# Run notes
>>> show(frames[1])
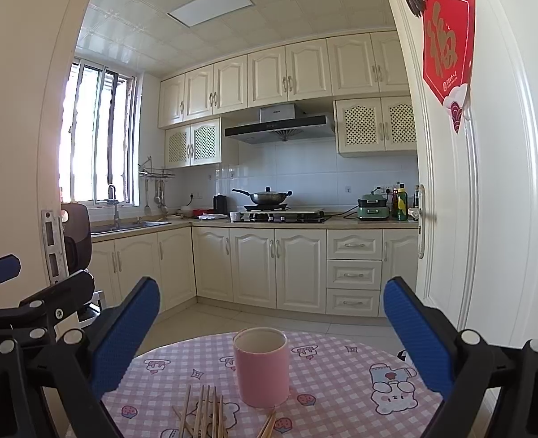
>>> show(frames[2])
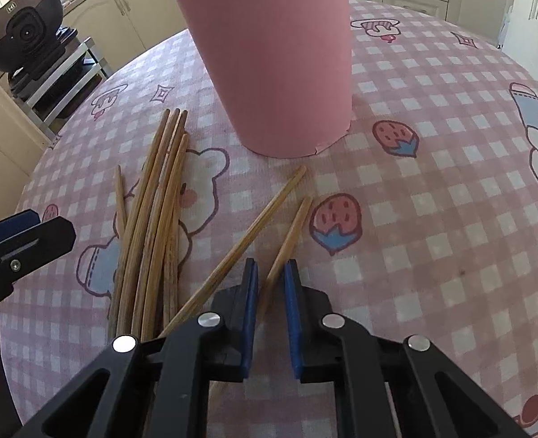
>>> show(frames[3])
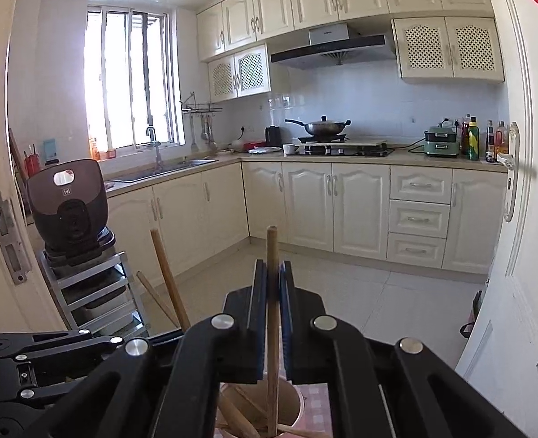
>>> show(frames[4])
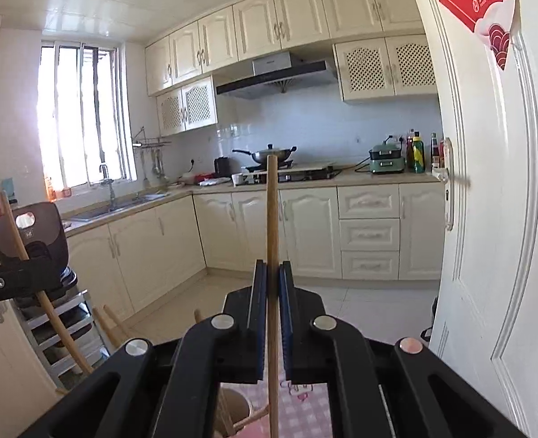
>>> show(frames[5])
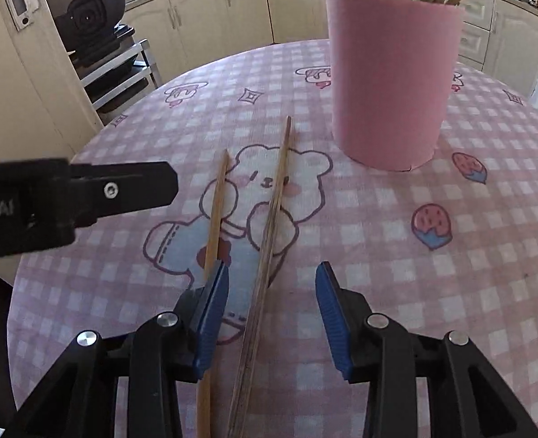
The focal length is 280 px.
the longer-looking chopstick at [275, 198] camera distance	0.16m
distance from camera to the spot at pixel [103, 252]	0.16m
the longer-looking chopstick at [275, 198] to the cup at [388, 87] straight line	0.09m
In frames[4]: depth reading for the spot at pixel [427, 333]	0.94m
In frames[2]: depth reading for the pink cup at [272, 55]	0.10m
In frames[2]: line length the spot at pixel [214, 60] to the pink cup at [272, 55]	0.03m
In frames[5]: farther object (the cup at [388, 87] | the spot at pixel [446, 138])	the spot at pixel [446, 138]
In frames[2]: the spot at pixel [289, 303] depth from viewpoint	0.09m
